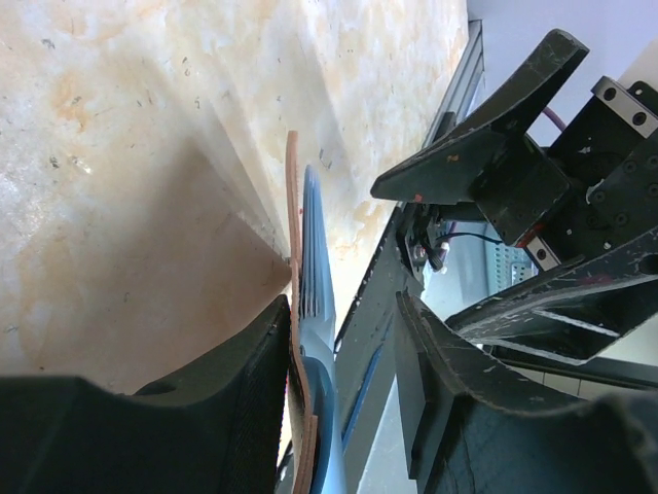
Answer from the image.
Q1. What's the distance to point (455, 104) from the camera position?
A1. 53.6 centimeters

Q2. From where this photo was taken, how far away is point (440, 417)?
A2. 7.7 centimeters

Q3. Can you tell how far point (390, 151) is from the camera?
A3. 35.5 centimeters

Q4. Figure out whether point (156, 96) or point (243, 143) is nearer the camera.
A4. point (156, 96)

